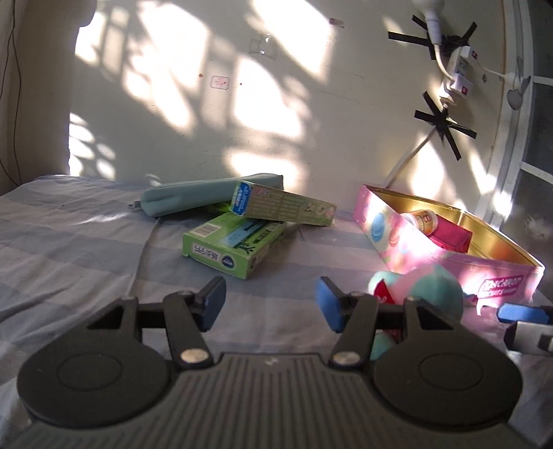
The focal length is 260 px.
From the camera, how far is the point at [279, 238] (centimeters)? About 33.4 cm
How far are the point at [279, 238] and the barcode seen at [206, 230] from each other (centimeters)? About 10.0 cm
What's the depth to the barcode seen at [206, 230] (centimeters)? About 27.9 cm
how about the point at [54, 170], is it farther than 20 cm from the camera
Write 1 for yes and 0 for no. 1
